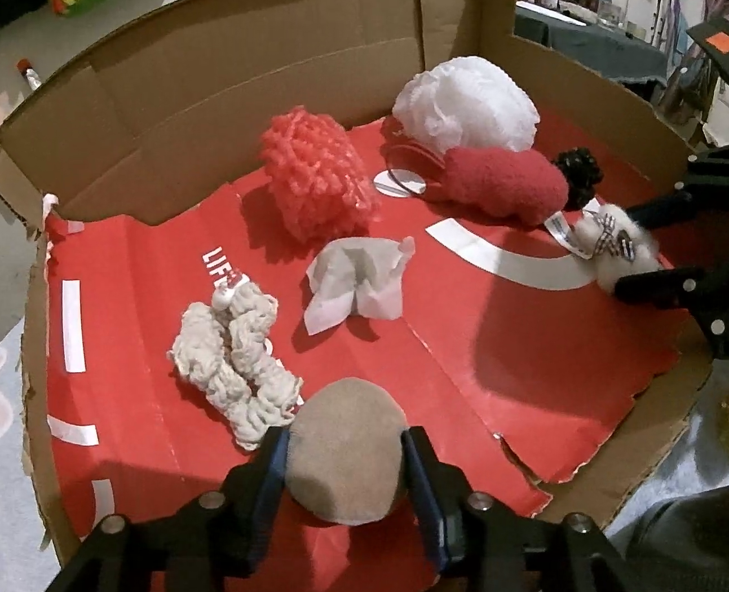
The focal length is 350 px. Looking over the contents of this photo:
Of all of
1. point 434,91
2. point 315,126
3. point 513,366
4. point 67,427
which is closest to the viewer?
point 67,427

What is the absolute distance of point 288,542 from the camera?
0.099m

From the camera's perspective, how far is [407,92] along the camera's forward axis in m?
0.211

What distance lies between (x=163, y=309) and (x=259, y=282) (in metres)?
0.054

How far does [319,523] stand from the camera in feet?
0.344

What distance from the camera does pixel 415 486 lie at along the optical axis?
8.9 cm

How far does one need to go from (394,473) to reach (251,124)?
0.707ft

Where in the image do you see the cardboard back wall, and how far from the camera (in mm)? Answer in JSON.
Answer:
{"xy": [243, 98], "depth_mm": 184}

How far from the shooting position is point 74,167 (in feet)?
0.461

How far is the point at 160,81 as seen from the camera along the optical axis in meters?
0.144

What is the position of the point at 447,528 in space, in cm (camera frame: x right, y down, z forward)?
(2.0, 5.2, 6.4)

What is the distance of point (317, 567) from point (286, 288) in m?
0.126

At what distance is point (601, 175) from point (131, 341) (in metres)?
0.282

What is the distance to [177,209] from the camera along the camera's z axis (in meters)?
0.210

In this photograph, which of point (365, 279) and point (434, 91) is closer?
point (365, 279)

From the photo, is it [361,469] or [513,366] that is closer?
[361,469]

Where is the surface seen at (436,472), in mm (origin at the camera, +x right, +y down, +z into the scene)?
(21, 48, 85)

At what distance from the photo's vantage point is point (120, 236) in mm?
172
